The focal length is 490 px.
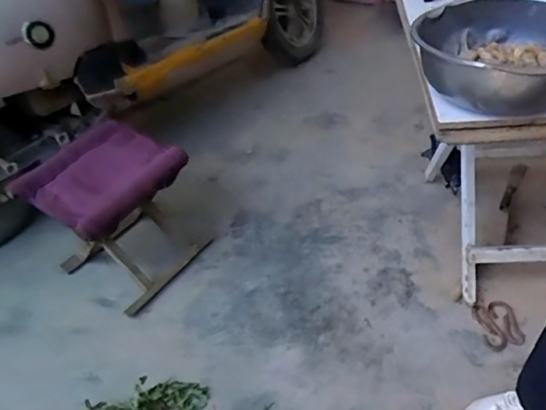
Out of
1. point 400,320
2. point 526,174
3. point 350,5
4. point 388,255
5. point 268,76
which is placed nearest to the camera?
point 400,320

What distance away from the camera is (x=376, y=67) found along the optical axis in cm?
180.0

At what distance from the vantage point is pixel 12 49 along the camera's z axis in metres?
1.140

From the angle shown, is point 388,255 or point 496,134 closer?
point 496,134

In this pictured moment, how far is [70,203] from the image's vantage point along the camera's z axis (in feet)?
3.438

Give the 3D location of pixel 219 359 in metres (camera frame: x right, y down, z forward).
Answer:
(-0.110, 0.318, 1.011)

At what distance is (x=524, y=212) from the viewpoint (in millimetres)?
1195

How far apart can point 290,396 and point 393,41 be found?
1491 millimetres

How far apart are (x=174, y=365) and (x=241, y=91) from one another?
941 mm

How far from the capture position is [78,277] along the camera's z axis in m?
1.237

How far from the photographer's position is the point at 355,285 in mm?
1110

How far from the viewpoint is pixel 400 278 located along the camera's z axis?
1.116m

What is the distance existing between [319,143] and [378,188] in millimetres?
269

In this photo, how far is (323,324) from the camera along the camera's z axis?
105.2 cm

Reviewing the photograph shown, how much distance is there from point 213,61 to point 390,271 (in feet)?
2.707

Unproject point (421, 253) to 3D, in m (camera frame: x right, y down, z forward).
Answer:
(0.361, 0.117, 1.160)

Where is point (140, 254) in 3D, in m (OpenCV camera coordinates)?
(-0.334, 0.126, 1.255)

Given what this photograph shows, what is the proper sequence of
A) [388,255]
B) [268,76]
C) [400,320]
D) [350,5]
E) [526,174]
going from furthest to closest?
1. [350,5]
2. [268,76]
3. [526,174]
4. [388,255]
5. [400,320]

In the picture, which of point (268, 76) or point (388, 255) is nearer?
point (388, 255)

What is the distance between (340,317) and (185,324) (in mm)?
343

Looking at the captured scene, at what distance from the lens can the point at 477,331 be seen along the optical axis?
38.37 inches

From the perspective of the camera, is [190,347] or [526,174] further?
[526,174]

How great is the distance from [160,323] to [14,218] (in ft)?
1.766
